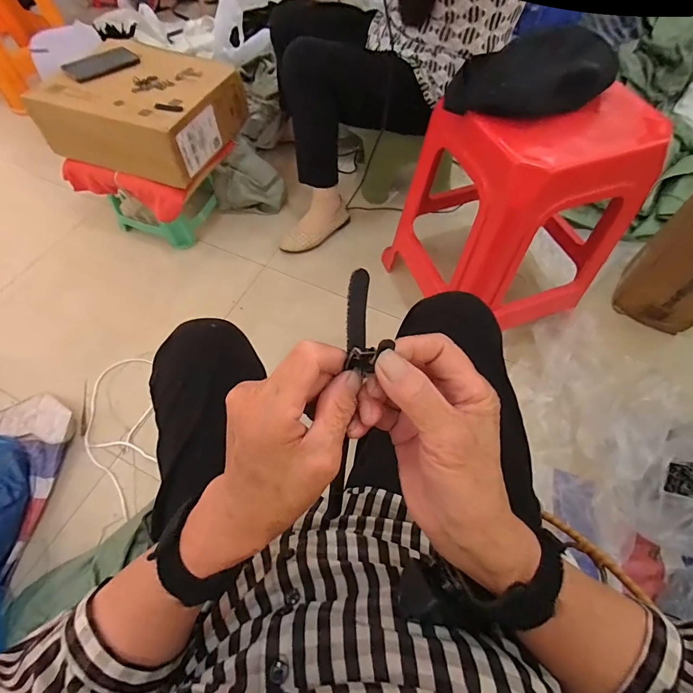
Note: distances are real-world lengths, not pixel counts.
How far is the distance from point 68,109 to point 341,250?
721 millimetres

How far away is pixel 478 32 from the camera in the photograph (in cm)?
84.7

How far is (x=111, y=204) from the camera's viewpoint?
1137 mm

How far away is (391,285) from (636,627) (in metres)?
0.91

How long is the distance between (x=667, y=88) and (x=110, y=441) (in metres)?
2.12

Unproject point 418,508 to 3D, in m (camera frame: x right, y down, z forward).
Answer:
(0.042, 0.094, 0.223)

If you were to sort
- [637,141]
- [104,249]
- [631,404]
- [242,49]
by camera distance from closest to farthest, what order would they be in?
[637,141], [631,404], [104,249], [242,49]

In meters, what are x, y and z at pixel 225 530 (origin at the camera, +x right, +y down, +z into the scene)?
(-0.067, 0.101, 0.212)

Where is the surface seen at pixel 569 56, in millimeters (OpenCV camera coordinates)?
(344, -448, 593)

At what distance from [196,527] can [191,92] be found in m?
1.00

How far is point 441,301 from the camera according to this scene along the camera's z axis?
48.2 cm

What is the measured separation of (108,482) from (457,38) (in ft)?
4.02

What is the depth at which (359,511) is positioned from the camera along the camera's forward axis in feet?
1.32

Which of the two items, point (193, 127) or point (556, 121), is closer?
point (556, 121)

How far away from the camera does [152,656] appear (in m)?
0.24

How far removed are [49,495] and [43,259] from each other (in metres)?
0.68

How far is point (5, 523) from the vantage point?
699 mm

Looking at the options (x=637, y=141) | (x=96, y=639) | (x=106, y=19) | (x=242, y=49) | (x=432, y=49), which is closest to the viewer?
(x=96, y=639)

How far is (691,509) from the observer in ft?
1.90

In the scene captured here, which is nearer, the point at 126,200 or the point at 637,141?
the point at 637,141

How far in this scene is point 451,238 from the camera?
3.637 feet

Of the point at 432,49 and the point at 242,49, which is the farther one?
the point at 242,49

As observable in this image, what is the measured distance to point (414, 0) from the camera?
0.85 metres
